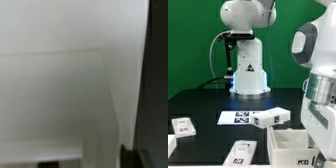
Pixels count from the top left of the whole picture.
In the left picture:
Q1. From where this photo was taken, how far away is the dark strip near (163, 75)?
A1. Around 10.9 cm.

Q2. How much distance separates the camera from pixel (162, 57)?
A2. Around 10.4 cm.

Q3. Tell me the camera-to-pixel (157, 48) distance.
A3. Around 10.2 cm.

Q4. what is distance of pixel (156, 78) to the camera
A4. Around 10.9 cm.

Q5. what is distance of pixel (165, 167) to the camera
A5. Around 13.7 cm.

